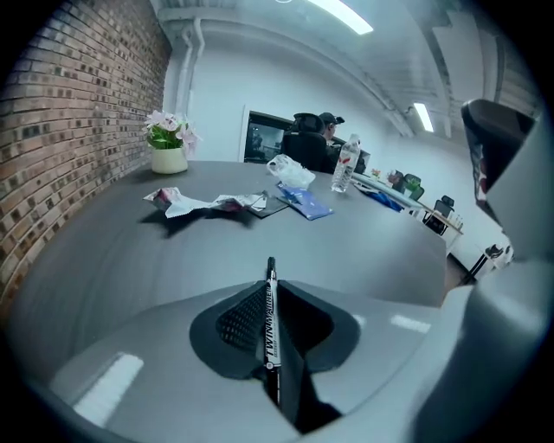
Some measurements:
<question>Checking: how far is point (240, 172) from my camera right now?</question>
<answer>44.2 centimeters</answer>
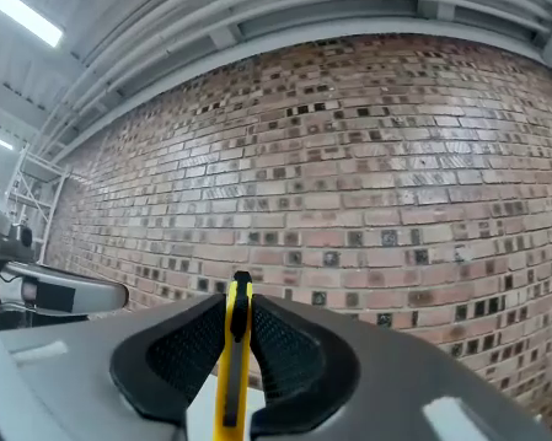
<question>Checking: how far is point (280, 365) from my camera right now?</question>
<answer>7.9 centimeters</answer>
